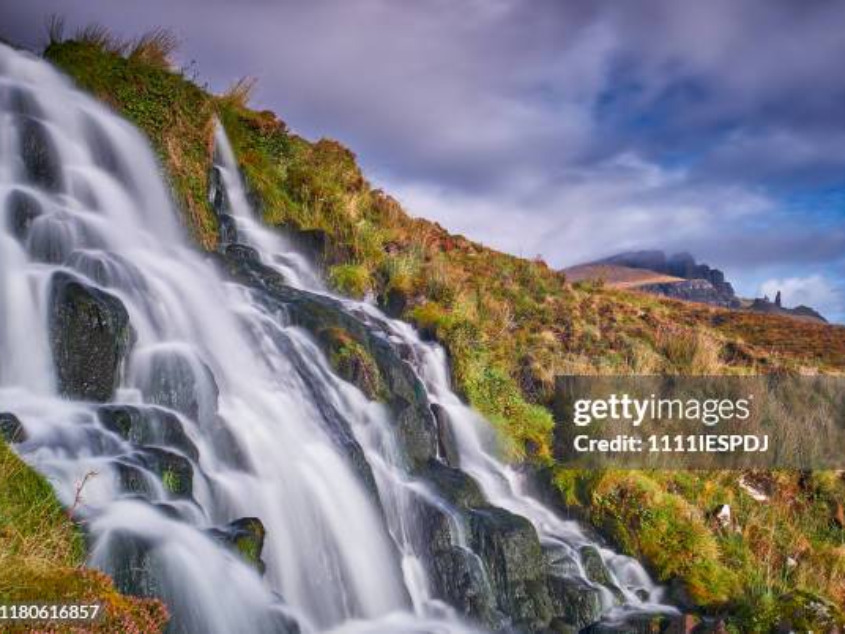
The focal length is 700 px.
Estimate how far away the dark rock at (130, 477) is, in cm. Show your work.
Endpoints: (115, 462), (150, 493)
True size ~ 36.8 cm
Apparent size = sqrt((150 - 115)**2 + (493 - 462)**2) = 47 px
Distance from the camera = focal length * true size / apparent size = 700 * 36.8 / 47 = 548.1 cm
